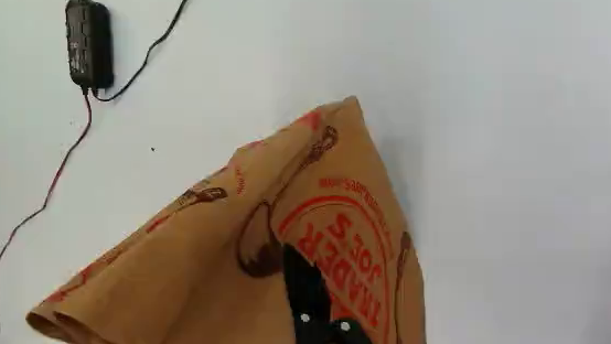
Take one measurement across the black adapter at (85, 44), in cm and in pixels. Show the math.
Actual span: about 9.4 cm
Edge pixels: (67, 46), (111, 42)
Span in the image = sqrt((111 - 67)^2 + (46 - 42)^2) = 44 px
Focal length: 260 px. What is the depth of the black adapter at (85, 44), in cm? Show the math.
Distance from the camera = focal length * actual span / span in the image = 260 * 9.4 / 44 = 55.5 cm
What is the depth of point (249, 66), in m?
0.49
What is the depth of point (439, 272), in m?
0.45
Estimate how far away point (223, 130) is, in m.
0.55
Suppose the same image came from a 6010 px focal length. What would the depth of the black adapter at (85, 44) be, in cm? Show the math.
Distance from the camera = focal length * actual span / span in the image = 6010 * 9.4 / 44 = 1284.0 cm
